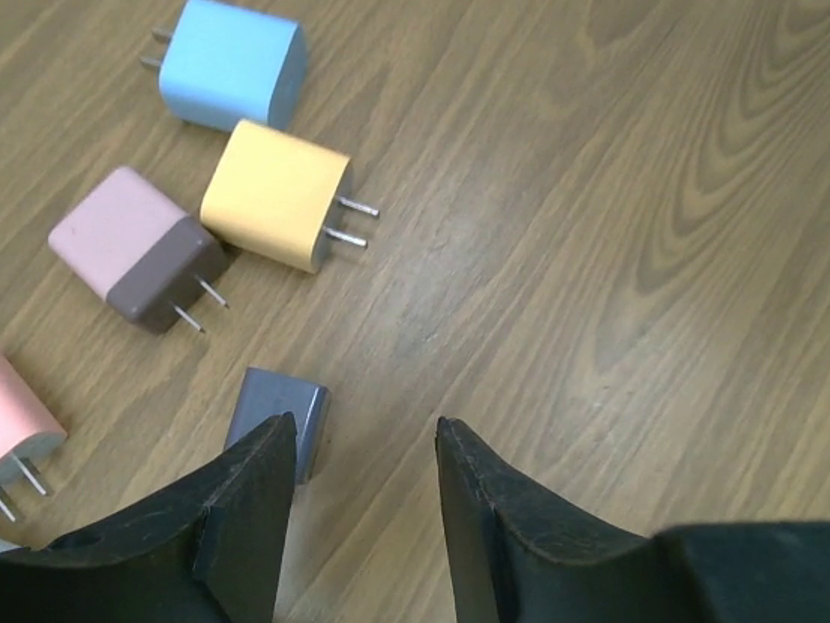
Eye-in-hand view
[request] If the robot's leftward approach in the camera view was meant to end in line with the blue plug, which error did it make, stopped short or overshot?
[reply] stopped short
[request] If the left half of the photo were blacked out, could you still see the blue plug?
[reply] no
